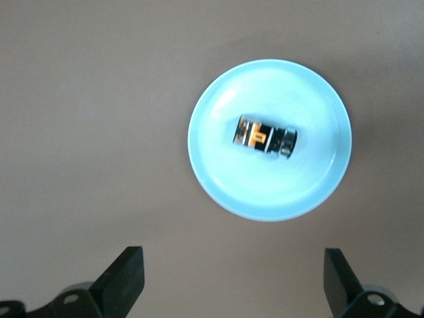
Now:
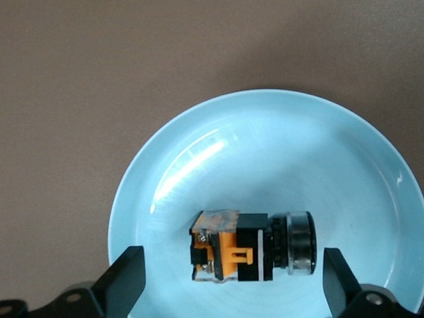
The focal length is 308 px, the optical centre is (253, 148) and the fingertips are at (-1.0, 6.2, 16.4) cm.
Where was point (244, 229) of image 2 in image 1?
[265, 125]
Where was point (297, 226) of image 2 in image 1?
[288, 135]
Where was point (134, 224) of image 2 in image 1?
[205, 113]
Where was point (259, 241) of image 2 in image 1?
[271, 133]
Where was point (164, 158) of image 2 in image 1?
[226, 86]
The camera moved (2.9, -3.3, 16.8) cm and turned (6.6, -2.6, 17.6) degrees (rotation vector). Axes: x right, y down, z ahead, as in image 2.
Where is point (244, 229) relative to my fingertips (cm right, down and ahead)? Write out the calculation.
Match in image 1: (265, 125)
Lens distortion: small
With the camera's turn undone = (265, 125) rotated by (-6.6, 2.6, -17.6) degrees = (277, 155)
Shift in y = 155 - 229 = -74 px
Pixels from centre = 155 - 148 = 7 px
Depth = (focal length * move down - pixels from centre * move ahead) / shift = (308 * (-3.3) - 7 * 16.8) / (-74) = (-1016.4 - 117.6) / (-74) = -1134 / (-74) = 15.3 cm
Right of the camera = (x - centre x) * depth / focal length = (244 - 253) * 15.3 / 308 = -0.4 cm
Down from the camera = (y - centre y) * depth / focal length = (229 - 148) * 15.3 / 308 = 4.0 cm
Offset = (right, down, depth) - fingertips = (-0.4, 4.0, 15.3) - (-1.0, 6.2, 16.4) = (0.6, -2.2, -1.1) cm
Between the fingers? no
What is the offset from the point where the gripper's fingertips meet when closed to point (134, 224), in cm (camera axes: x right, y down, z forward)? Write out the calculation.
Match in image 1: (205, 113)
Lens distortion: small
With the camera's turn undone = (205, 113) rotated by (-6.6, 2.6, -17.6) degrees = (216, 162)
Shift in x = 216 - 134 = 82 px
Pixels from centre = 216 - 253 = -37 px
Depth = (focal length * move right - pixels from centre * move ahead) / shift = (308 * 2.9 - (-37) * 16.8) / 82 = (893.2 - (-621.6)) / 82 = 1514.8 / 82 = 18.5 cm
Right of the camera = (x - centre x) * depth / focal length = (134 - 253) * 18.5 / 308 = -7.1 cm
Down from the camera = (y - centre y) * depth / focal length = (224 - 148) * 18.5 / 308 = 4.6 cm
Offset = (right, down, depth) - fingertips = (-7.1, 4.6, 18.5) - (-1.0, 6.2, 16.4) = (-6.1, -1.6, 2.1) cm
Between the fingers? no
